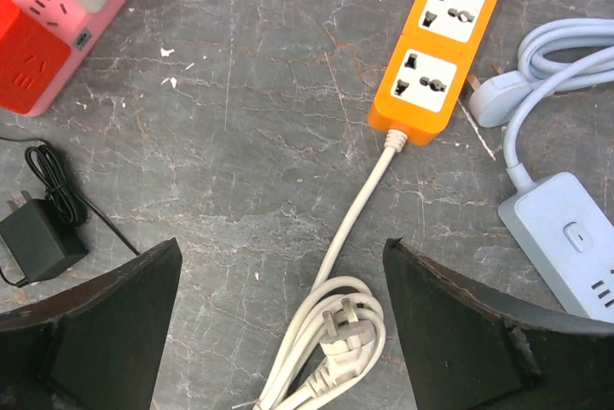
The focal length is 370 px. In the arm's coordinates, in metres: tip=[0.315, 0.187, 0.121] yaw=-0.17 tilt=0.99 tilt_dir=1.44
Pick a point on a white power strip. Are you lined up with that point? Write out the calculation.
White power strip: pixel (592, 271)
Spot straight below the gripper: (294, 246)
Offset right in the picture: about 0.182 m
Offset up in the picture: about -0.015 m
Picture right, in the arm's axes = (cos(yaw), sin(yaw)) = (cos(-0.17), sin(-0.17)) = (0.986, -0.169)
Picture up, in the arm's axes = (-sin(yaw), cos(yaw)) = (0.169, 0.986)
Move = offset right * picture right + offset up * picture up = 0.182 * (0.986, -0.169) + (-0.015) * (0.169, 0.986) = (0.177, -0.046) m
Target = tip + move = (0.315, 0.187) + (0.177, -0.046) = (0.492, 0.141) m
Distance to move = sqrt(0.177^2 + (-0.046)^2) = 0.183 m
Lined up (within 0.02 m)? 0.183 >= 0.02, so no
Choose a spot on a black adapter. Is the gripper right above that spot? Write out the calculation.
Black adapter: pixel (47, 248)
Spot straight below the gripper: (294, 246)
Offset right in the picture: about -0.167 m
Offset up in the picture: about 0.000 m
Picture right, in the arm's axes = (cos(yaw), sin(yaw)) = (cos(-0.17), sin(-0.17)) = (0.986, -0.169)
Picture up, in the arm's axes = (-sin(yaw), cos(yaw)) = (0.169, 0.986)
Move = offset right * picture right + offset up * picture up = -0.167 * (0.986, -0.169) + 0.000 * (0.169, 0.986) = (-0.165, 0.028) m
Target = tip + move = (0.315, 0.187) + (-0.165, 0.028) = (0.150, 0.215) m
Distance to move = sqrt((-0.165)^2 + 0.028^2) = 0.167 m
Lined up (within 0.02 m)? 0.167 >= 0.02, so no
